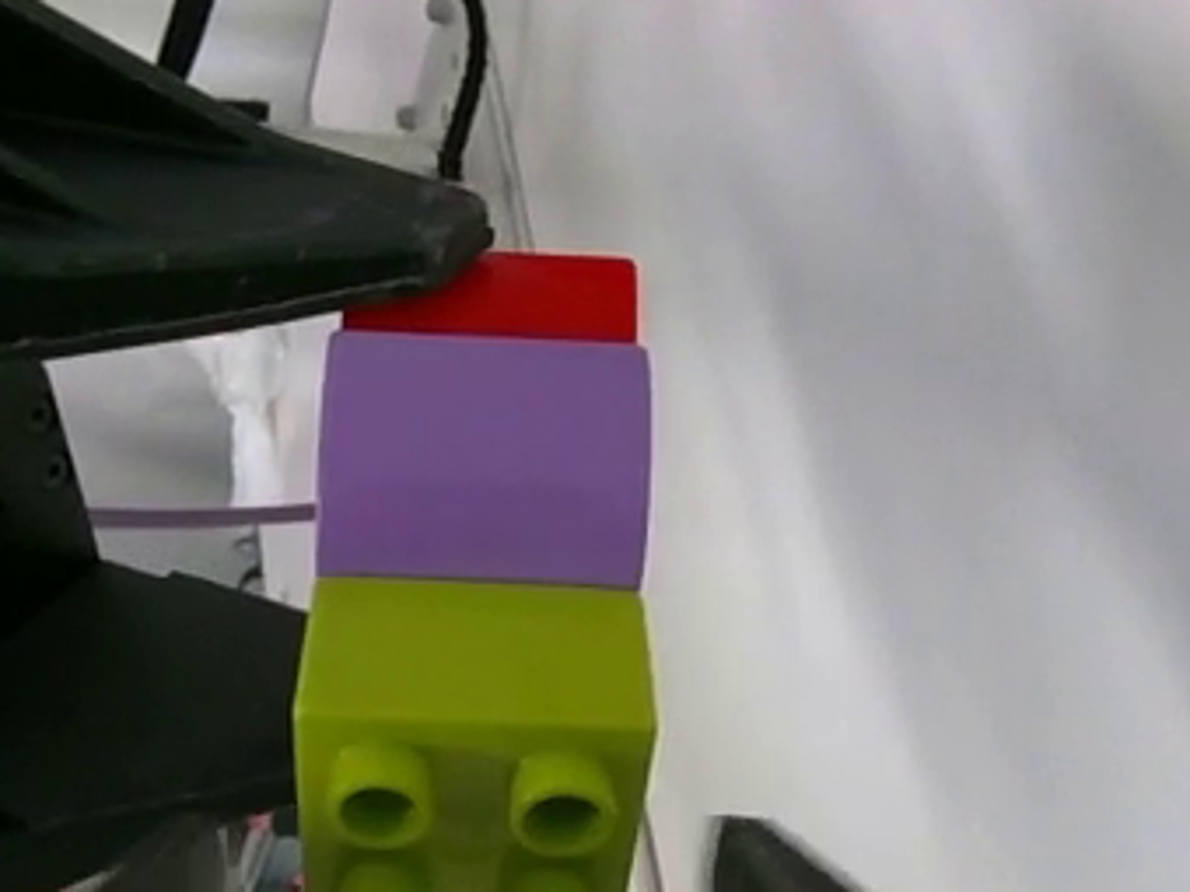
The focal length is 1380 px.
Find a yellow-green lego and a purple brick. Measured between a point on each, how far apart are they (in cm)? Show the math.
Yellow-green lego: pixel (470, 718), depth ~ 11.9 cm
Purple brick: pixel (477, 456), depth ~ 13.0 cm
Difference in the image plane ~ 2.4 cm
Depth difference = 13.0 - 11.9 = 1.1 cm
Distance = sqrt(difference in the image plane**2 + depth difference**2) = sqrt(2.4**2 + 1.1**2) = 2.6 cm
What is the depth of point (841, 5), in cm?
30.4
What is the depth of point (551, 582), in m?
0.132
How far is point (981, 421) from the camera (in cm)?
25.9
